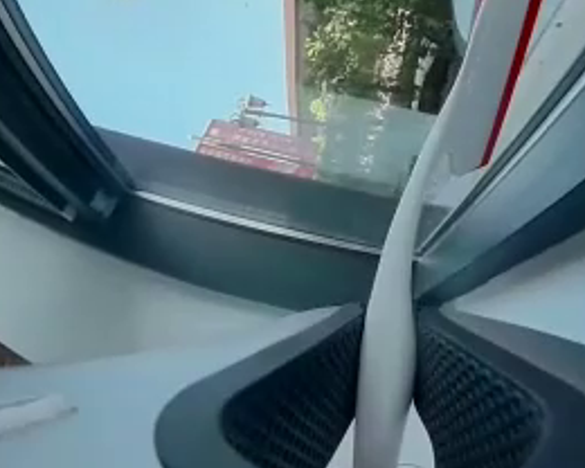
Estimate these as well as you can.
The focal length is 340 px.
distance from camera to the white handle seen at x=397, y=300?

About 10.8 cm from the camera.

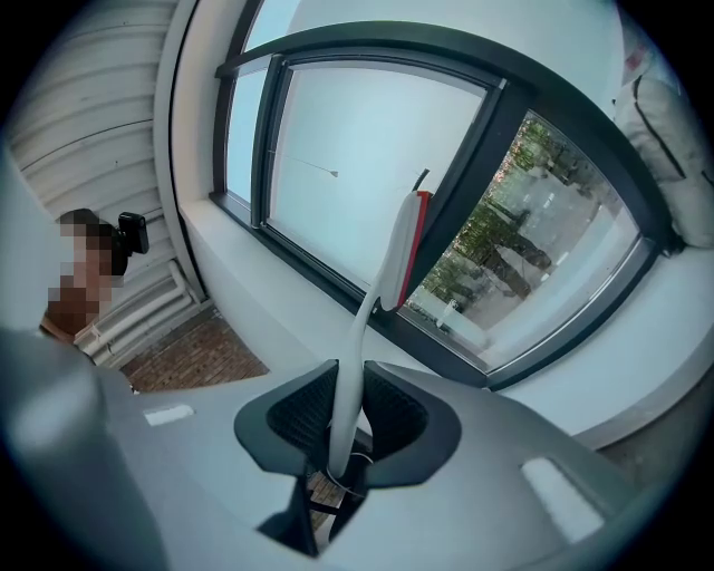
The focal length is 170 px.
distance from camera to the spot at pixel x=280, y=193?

About 79.4 cm from the camera.

